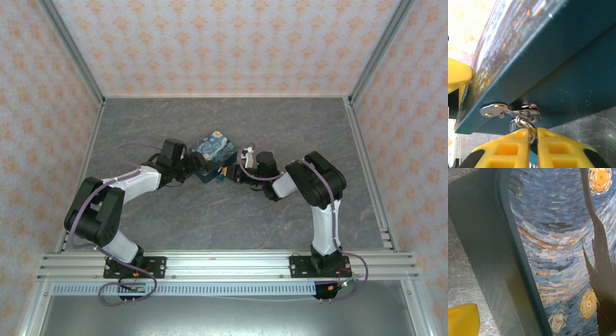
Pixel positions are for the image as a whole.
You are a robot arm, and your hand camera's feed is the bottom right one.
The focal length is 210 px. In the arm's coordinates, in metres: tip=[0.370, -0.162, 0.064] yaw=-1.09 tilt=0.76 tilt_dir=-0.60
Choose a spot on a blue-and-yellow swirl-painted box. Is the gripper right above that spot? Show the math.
Blue-and-yellow swirl-painted box: pixel (601, 226)
Where the gripper would land: (548, 313)
Gap right in the picture ≈ 0.010 m
Gap up in the picture ≈ 0.040 m
Picture right, in the arm's axes = (cos(yaw), sin(yaw)) = (cos(-1.09), sin(-1.09)) = (0.462, -0.887)
Picture up, in the arm's axes = (-sin(yaw), cos(yaw)) = (0.887, 0.462)
Move = gap right × picture right + gap up × picture up = 0.010 × (0.462, -0.887) + 0.040 × (0.887, 0.462) = (0.040, 0.010) m
Target = tip + move = (0.370, -0.162) + (0.040, 0.010) = (0.410, -0.152) m
Distance to move = √(0.040² + 0.010²) = 0.041 m
Lined up (within 0.02 m)? 0.041 ≥ 0.02, so no
